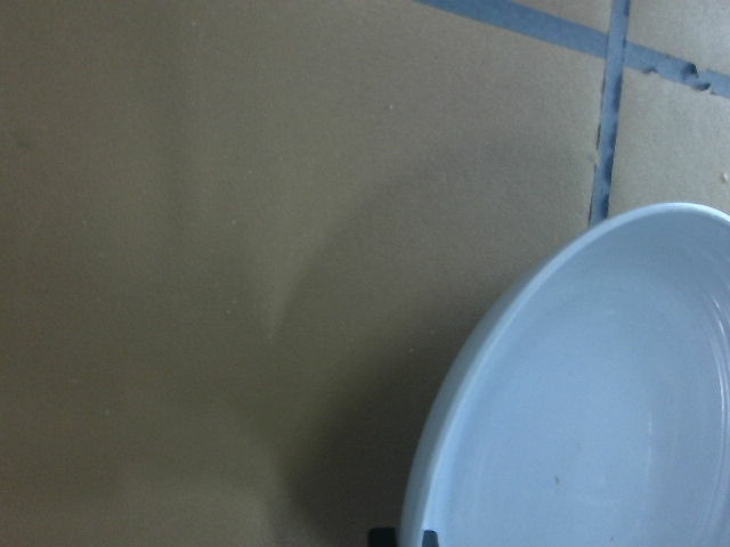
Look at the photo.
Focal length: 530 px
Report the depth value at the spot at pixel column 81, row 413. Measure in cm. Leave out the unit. 14
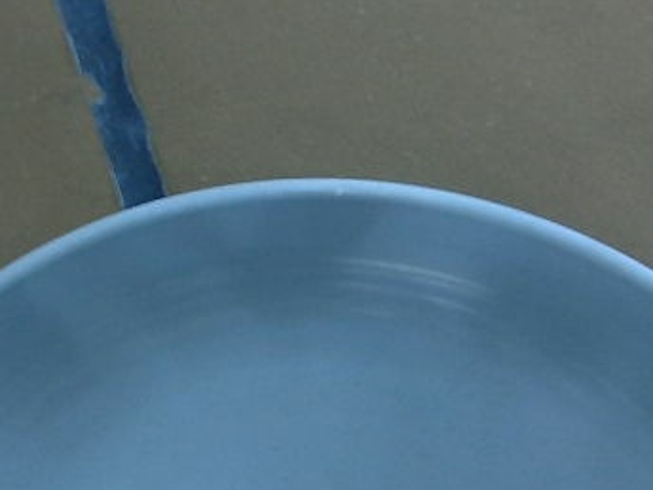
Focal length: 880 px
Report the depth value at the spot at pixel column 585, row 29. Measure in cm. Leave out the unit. 17
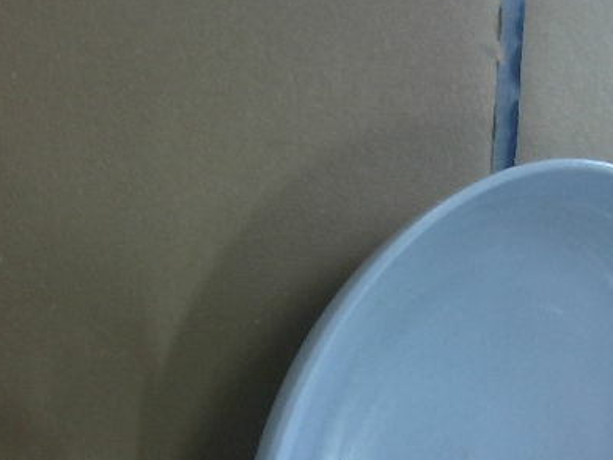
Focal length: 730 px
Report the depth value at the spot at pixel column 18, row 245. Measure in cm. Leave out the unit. 15
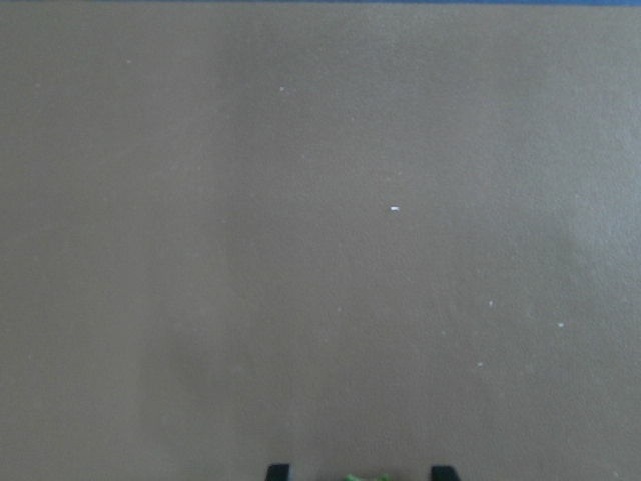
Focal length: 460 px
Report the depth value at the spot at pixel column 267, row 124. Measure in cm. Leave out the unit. 17
